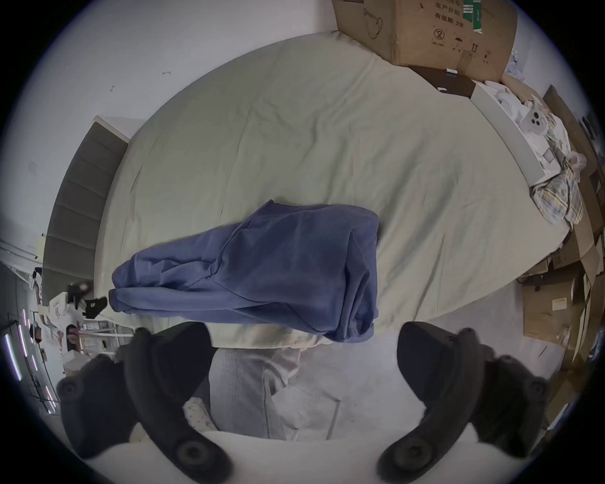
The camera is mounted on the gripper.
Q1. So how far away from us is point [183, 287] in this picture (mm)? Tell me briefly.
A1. The range from the camera to point [183, 287] is 256 millimeters.

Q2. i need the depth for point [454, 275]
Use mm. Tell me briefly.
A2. The camera sees point [454, 275] at a depth of 183 millimeters.

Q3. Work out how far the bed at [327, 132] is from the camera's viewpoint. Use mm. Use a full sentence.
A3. From the lens, the bed at [327, 132] is about 278 millimeters away.

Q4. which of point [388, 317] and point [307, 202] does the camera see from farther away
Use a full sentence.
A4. In terms of distance to the camera, between point [388, 317] and point [307, 202] the larger belongs to point [307, 202].

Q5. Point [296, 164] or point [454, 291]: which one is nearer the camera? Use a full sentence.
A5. Out of point [296, 164] and point [454, 291], closest to the camera is point [454, 291].

